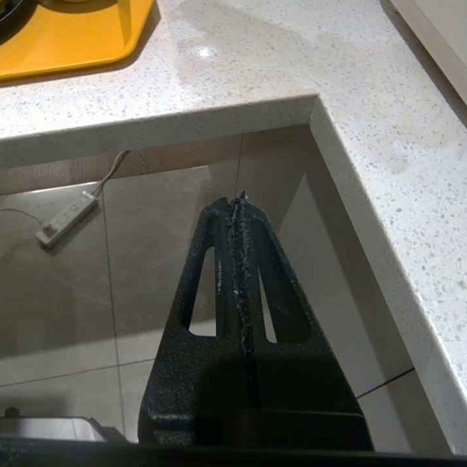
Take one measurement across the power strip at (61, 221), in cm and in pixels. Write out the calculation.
True span ≈ 21.0 cm
Endpoints: (40, 242), (91, 194)
Span in the image = sqrt((91 - 40)^2 + (242 - 194)^2) = 70 px
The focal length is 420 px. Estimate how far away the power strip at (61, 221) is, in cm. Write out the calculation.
Depth = focal length * true span / span in the image = 420 * 21.0 / 70 = 126.0 cm
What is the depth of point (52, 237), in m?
1.21
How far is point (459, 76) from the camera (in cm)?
33.5
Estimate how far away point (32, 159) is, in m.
0.37
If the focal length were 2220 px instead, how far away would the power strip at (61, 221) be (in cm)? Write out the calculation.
Depth = focal length * true span / span in the image = 2220 * 21.0 / 70 = 666.0 cm
